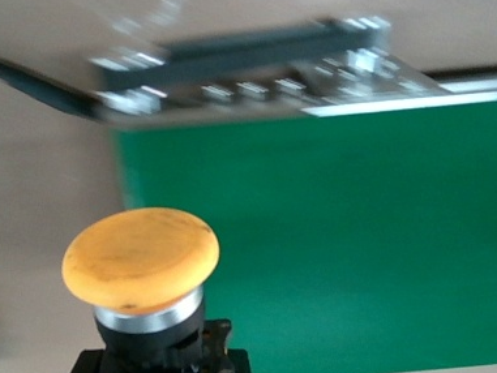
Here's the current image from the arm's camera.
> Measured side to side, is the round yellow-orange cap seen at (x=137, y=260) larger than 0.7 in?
yes
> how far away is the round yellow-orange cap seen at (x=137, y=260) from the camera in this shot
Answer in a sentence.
The distance between the lens and the round yellow-orange cap seen at (x=137, y=260) is 11.9 cm.
